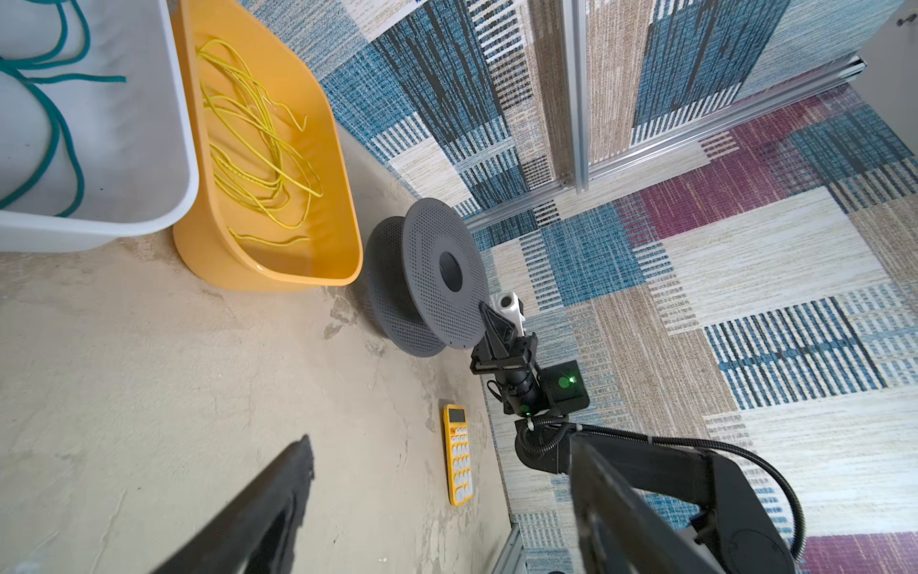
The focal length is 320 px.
The TCP must translate sideways to align with the white bin at (125,120), by 8 inches to the left.
To grasp the yellow bin at (244,266), the jaws have to slide left.
In my own camera frame, to point at the white bin at (125,120) I have to go up.
With respect to the fingers, the perforated disc at (444,268) is located on the right.
The fingertips would draw even with the white bin at (125,120) after a forward move of 7 inches.
